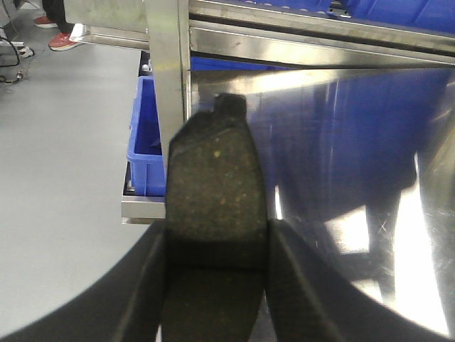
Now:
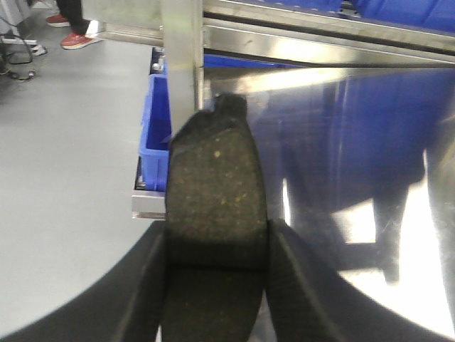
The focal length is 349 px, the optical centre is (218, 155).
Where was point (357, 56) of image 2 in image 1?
[346, 57]
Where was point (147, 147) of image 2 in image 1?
[135, 151]
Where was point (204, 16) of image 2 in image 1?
[190, 17]
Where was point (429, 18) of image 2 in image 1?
[419, 18]
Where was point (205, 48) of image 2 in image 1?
[192, 51]
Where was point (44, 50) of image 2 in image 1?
[32, 52]
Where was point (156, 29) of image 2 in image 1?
[142, 32]
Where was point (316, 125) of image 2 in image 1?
[306, 129]
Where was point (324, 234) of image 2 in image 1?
[316, 243]
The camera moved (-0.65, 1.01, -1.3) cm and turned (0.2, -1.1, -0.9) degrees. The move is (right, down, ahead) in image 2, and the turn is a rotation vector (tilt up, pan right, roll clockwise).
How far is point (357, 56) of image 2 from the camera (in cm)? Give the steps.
In image 1: (346, 57)
Lens distortion: small
With the camera's turn undone = (346, 57) rotated by (-0.2, 1.1, 0.9) degrees = (355, 60)
Disparity in y = 60 - 56 = 4 px, too small to triangulate
Depth by eye ≈ 63.0 cm
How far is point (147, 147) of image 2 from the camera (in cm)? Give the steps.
In image 1: (135, 151)
Lens distortion: small
With the camera's turn undone = (135, 151) rotated by (-0.2, 1.1, 0.9) degrees = (142, 151)
Disparity in x = 142 - 147 = -5 px, too small to triangulate
Depth by eye ≈ 102.9 cm
